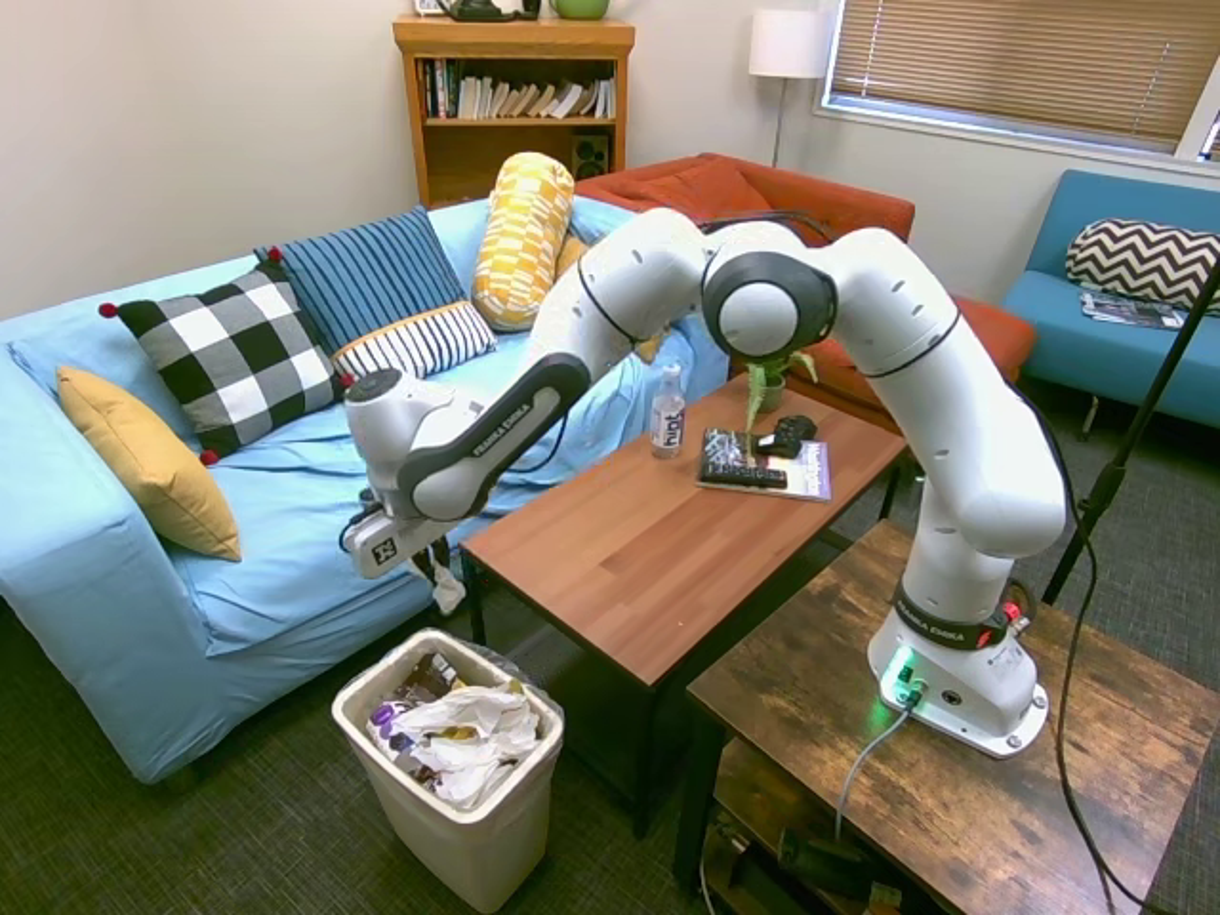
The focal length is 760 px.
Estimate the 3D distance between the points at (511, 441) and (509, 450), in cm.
1.2
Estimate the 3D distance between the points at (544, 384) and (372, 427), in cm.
23.3
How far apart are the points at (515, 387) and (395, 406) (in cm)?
17.4
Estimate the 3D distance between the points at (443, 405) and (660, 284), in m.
0.30
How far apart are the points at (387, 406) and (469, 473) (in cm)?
13.6
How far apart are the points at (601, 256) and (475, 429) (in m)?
0.22
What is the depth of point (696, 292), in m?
0.77
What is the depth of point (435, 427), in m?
0.85
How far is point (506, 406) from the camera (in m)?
0.78
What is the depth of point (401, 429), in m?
0.88
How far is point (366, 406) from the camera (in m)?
0.86
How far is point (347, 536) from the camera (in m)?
0.94
